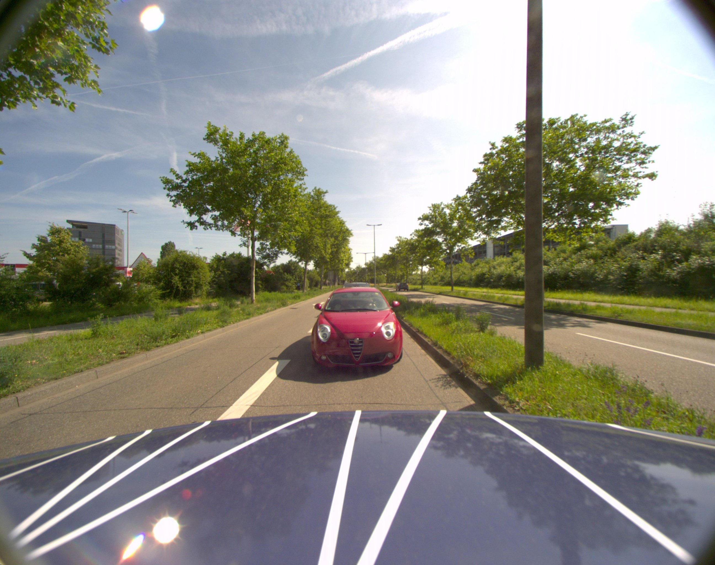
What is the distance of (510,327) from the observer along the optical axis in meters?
9.10

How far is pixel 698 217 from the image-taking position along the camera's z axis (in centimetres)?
2153

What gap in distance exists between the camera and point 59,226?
18183mm

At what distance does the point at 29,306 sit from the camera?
10.8m

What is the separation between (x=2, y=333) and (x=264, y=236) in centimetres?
1070

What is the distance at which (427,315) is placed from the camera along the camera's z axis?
9.16m

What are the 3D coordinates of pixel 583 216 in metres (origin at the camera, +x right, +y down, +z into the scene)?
(11.05, -3.39, 12.33)

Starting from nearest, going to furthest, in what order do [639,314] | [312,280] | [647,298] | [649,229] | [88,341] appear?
[88,341] → [639,314] → [647,298] → [649,229] → [312,280]

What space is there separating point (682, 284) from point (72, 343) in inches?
1247

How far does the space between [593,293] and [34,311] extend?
37.2 metres

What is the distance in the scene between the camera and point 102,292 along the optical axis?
14046 mm

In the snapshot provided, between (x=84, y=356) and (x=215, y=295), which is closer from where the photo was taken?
(x=84, y=356)

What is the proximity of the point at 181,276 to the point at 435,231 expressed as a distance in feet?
87.4

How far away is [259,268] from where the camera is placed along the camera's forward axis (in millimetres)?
30790

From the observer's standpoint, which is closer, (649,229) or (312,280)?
(649,229)

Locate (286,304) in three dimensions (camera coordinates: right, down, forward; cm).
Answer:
(-458, 124, 1588)

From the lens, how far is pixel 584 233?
13.4 meters

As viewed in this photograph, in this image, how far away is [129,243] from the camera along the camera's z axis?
3618 cm

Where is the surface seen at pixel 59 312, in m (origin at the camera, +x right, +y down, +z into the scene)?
(-13.94, 1.29, 11.67)

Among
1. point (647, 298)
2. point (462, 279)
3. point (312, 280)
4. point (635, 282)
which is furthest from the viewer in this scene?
point (312, 280)

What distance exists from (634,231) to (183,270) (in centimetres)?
4537

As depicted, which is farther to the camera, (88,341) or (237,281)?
(237,281)

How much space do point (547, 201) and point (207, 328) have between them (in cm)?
947
